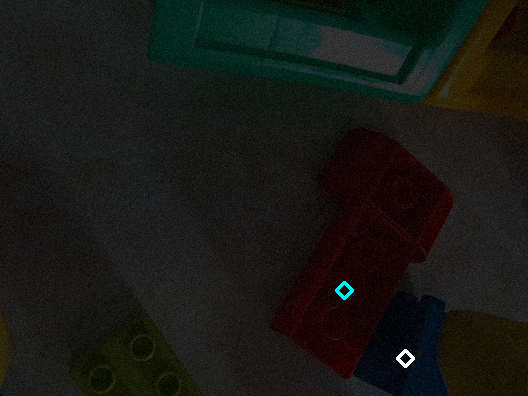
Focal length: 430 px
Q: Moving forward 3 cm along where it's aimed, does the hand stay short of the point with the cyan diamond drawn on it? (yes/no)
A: Yes
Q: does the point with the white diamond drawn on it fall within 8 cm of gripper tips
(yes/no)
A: No
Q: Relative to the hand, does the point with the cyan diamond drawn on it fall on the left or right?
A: Right
